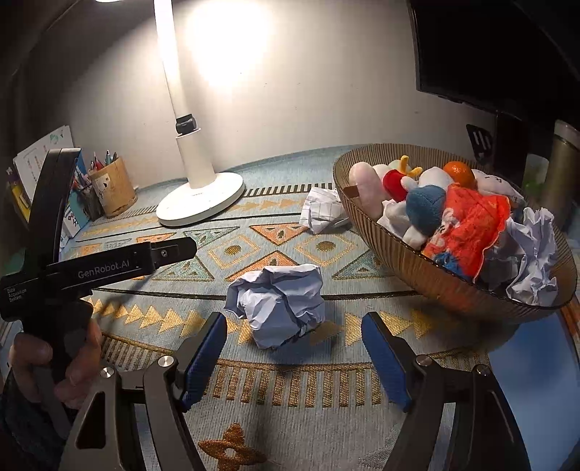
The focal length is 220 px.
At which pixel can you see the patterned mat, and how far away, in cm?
(326,391), 12.4 cm

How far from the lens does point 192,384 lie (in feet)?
0.21

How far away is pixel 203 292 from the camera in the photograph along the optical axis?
201 millimetres

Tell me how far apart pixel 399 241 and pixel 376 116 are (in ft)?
1.10

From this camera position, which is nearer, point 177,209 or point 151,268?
point 151,268

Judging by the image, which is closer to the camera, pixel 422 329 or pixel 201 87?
pixel 422 329

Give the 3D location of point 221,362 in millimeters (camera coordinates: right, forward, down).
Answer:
(-53, 146, 78)

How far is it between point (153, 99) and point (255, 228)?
375mm

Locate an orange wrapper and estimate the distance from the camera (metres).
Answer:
[468, 225], 0.109 metres

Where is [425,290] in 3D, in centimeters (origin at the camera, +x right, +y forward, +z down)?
(7.9, 11.5, 2.0)

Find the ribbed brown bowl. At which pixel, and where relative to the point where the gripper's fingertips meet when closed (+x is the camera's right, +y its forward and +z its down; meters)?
[428,268], offset (0.066, -0.033, -0.031)

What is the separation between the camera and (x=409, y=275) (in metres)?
0.12

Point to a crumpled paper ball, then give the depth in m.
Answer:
(277,304), 0.128 m

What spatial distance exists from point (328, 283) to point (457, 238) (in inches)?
4.45

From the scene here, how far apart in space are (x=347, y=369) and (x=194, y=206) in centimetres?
29.1

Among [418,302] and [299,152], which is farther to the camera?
[299,152]

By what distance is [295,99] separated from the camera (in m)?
0.32

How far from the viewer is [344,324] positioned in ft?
0.53

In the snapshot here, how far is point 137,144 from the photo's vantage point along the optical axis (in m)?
0.37

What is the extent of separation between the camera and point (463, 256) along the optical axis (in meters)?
0.11

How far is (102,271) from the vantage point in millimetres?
93
